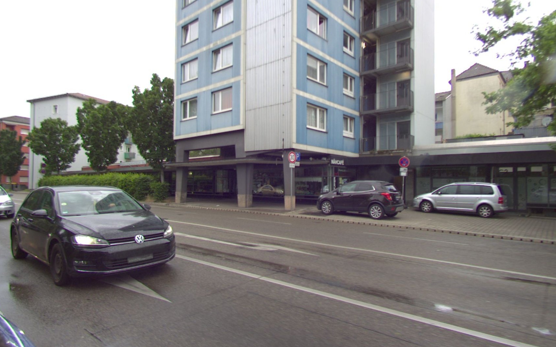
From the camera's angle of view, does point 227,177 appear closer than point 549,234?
No

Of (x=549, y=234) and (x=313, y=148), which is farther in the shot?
(x=313, y=148)

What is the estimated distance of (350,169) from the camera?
23.5m

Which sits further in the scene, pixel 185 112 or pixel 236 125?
pixel 185 112

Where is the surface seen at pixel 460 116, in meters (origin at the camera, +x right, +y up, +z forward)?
(24.82, 7.56, 44.63)

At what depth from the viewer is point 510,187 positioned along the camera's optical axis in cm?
1834

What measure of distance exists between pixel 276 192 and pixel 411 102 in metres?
11.0

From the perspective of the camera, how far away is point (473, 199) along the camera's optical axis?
16.1 meters

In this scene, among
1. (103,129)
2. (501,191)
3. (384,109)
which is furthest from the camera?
(103,129)

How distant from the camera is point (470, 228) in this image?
1219cm

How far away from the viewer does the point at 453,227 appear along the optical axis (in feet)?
39.9

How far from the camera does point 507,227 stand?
12.2 meters

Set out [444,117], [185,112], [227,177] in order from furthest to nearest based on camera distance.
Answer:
1. [444,117]
2. [227,177]
3. [185,112]

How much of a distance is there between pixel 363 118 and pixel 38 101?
5731 cm

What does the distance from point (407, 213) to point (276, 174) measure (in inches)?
368

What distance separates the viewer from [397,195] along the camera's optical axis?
560 inches

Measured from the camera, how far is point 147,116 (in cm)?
2590

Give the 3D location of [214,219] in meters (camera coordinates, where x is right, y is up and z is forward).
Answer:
(-2.67, -1.87, 13.62)

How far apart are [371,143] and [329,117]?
6246 mm

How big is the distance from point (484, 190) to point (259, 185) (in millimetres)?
14114

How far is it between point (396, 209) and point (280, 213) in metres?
5.72

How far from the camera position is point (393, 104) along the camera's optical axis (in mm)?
22795

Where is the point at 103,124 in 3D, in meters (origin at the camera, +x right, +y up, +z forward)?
(-19.15, 5.19, 35.62)
